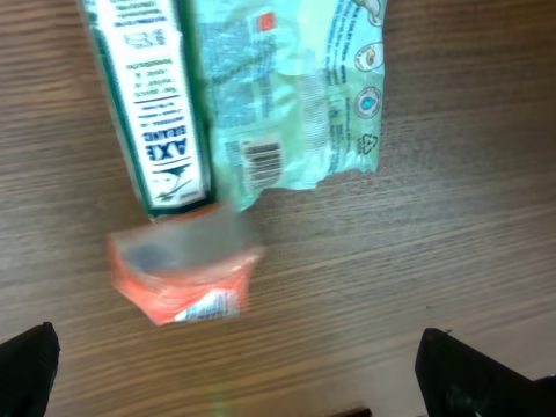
Q1. Gripper tips nearest to the crinkled green plastic snack packet at (291, 63) or the red packet at (185, 260)? Answer in a sentence.
A1. Pretty sure it's the red packet.

